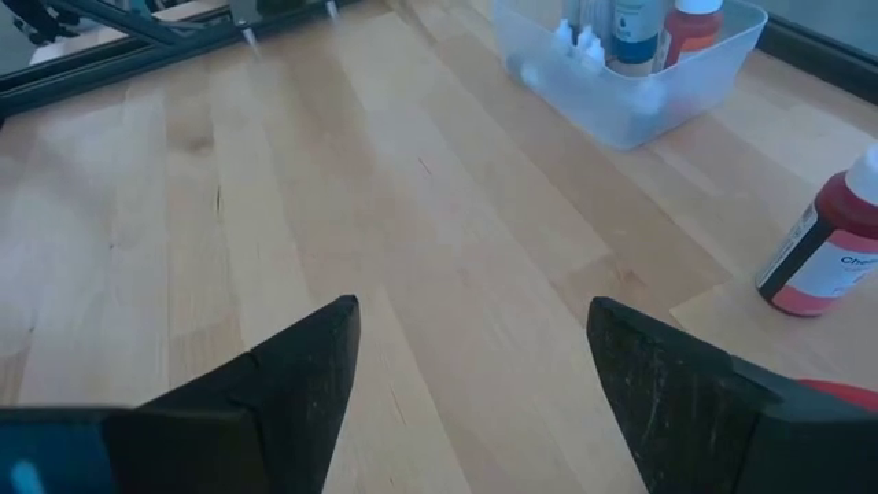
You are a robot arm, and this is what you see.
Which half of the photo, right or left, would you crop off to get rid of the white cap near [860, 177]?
Right.
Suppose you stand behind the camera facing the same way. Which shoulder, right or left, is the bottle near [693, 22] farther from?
Left.
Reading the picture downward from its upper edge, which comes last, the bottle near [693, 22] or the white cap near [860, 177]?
The white cap.
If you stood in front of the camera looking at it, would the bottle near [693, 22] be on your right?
No.
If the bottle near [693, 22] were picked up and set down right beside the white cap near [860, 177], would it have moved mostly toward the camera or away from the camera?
Toward the camera.
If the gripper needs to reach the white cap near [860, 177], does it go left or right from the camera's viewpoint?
Right.
